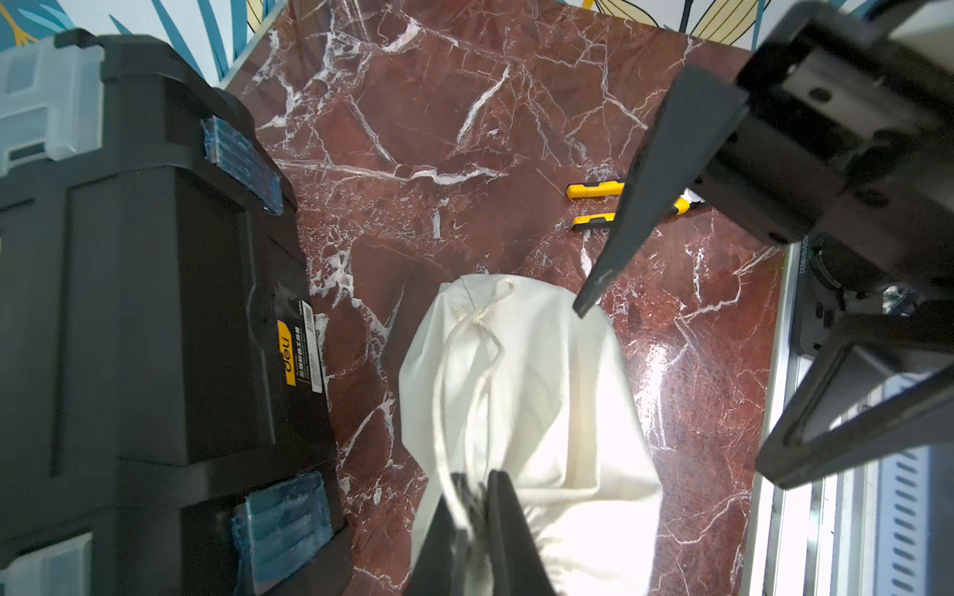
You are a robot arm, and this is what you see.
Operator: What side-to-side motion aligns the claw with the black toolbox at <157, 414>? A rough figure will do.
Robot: Left: 0.15 m
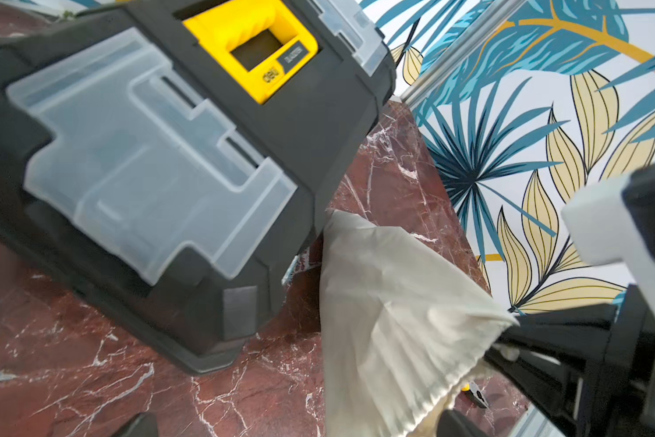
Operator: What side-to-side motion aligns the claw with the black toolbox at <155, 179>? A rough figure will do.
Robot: Left: 0.07 m
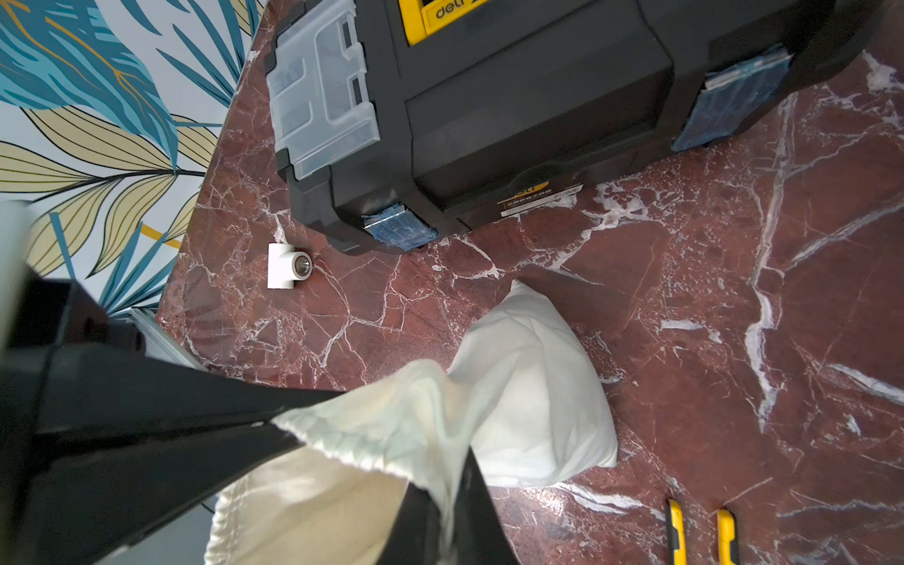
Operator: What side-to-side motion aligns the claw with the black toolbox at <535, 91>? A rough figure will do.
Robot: Right: 0.05 m
